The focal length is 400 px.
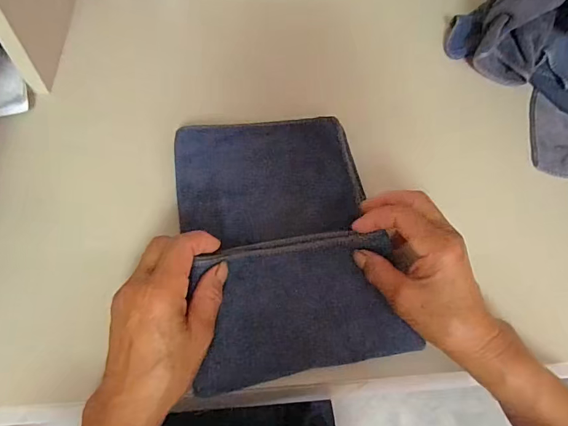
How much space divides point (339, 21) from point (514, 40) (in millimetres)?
397

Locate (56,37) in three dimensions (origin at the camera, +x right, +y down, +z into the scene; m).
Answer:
(-0.251, -0.194, 0.445)

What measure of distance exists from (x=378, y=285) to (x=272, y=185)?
5.41 inches

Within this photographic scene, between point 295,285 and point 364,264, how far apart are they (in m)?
0.058

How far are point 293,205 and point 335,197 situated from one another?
0.040m

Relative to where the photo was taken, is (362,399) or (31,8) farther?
(362,399)

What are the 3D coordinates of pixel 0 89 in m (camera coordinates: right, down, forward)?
(-0.283, -0.123, 0.402)

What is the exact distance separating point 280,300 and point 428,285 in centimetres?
11.1

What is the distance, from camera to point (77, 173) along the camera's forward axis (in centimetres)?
101.3

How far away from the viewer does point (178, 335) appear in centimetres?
26.0

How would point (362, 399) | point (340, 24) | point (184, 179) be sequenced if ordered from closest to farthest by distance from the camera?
1. point (184, 179)
2. point (340, 24)
3. point (362, 399)

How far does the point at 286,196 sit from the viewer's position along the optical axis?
37.5cm

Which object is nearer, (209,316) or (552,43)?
(209,316)

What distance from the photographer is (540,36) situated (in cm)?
46.6

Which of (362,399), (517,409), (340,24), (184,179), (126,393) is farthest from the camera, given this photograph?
(362,399)

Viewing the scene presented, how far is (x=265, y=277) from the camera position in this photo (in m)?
0.324

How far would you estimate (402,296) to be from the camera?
29.1cm

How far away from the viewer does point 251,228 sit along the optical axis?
13.94 inches

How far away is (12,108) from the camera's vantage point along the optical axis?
15.37 inches

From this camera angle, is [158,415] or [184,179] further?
[184,179]

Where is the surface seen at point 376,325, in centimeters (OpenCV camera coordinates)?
(6.9, 8.4, 30.1)

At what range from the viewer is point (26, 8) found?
14.93 inches

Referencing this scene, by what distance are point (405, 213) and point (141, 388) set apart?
219 mm
